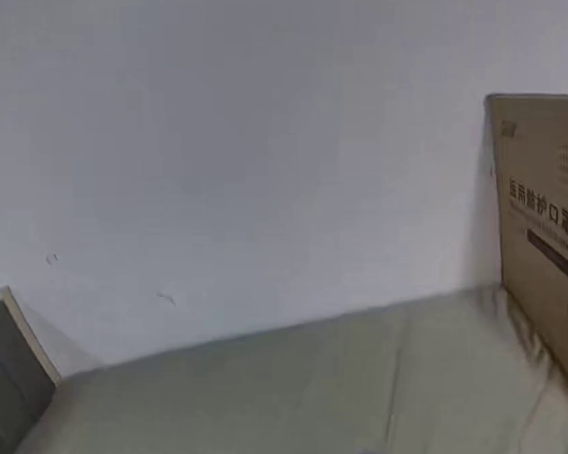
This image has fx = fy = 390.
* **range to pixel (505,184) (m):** 0.805
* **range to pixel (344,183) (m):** 0.916
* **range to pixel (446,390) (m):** 0.616
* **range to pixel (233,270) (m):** 1.023
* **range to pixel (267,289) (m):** 1.026
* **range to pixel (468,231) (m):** 0.898
